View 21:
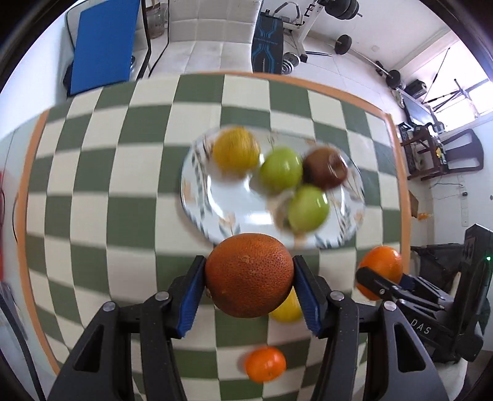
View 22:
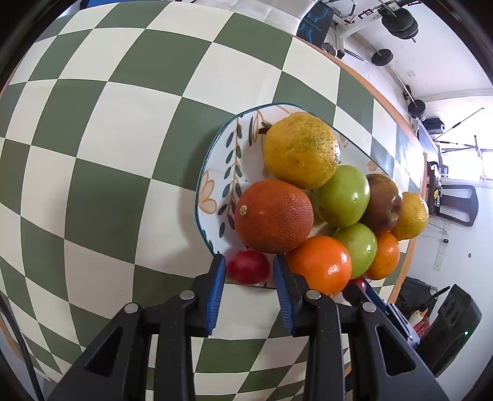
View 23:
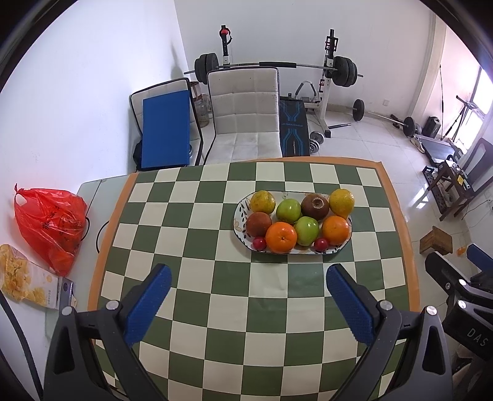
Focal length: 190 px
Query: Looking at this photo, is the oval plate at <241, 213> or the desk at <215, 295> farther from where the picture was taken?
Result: oval plate
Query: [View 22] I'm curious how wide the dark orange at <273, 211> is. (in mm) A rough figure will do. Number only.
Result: 53
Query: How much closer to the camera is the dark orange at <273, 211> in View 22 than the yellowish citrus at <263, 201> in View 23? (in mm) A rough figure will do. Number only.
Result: 299
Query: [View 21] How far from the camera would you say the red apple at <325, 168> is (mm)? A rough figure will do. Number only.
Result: 224
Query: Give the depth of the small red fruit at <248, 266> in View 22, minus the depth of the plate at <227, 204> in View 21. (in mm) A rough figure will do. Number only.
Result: -116
